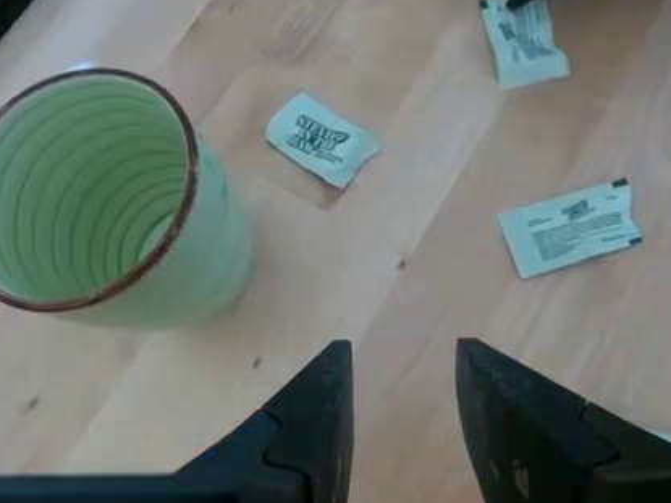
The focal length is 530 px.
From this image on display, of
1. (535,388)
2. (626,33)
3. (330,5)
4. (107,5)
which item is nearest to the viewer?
(535,388)

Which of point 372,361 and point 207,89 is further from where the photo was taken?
point 207,89

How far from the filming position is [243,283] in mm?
249

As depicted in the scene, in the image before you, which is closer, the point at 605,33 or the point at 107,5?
the point at 605,33

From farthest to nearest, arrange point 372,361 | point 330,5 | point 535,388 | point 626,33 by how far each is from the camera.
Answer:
point 330,5
point 626,33
point 372,361
point 535,388

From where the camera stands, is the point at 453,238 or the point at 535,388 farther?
the point at 453,238

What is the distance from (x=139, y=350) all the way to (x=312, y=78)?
17.2 centimetres

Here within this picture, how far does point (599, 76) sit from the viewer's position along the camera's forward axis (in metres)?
0.269

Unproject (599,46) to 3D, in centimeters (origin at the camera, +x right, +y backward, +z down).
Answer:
(14.0, -27.5, -10.9)

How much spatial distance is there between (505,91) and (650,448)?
246 mm

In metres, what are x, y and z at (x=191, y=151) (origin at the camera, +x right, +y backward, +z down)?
(-0.047, -0.173, -0.033)

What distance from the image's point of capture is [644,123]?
0.845 ft

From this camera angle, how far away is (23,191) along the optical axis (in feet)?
0.653

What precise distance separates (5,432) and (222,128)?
190mm

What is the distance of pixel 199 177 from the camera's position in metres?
0.171

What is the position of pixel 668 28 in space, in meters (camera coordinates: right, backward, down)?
(0.176, -0.271, -0.118)

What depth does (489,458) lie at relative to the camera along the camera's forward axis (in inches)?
3.36

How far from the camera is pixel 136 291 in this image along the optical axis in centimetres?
16.5

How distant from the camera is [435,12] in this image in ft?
0.974

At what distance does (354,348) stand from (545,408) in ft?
0.578

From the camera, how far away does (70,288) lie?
21.7cm

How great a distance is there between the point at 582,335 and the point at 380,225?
10.7 cm

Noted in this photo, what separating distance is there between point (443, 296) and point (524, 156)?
0.275ft
